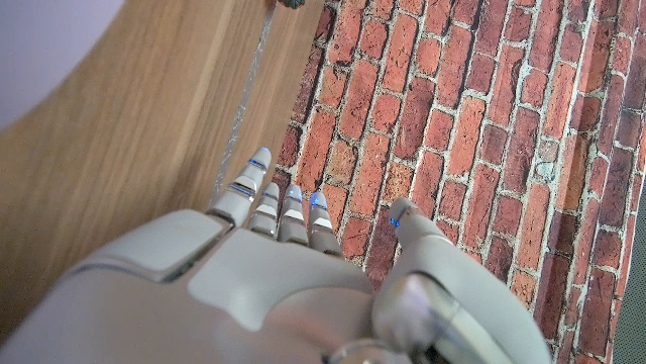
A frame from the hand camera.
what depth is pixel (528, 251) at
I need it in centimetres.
roughly 53.4 cm

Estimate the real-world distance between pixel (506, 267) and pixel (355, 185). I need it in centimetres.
roughly 39.8 cm

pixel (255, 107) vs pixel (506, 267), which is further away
pixel (506, 267)

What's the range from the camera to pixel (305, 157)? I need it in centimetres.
roughly 52.1 cm

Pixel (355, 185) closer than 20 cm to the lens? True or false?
false

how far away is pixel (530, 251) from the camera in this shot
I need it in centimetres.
roughly 53.5 cm

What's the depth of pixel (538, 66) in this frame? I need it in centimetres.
roughly 55.5 cm

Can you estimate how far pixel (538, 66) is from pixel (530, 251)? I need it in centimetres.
roughly 42.0 cm

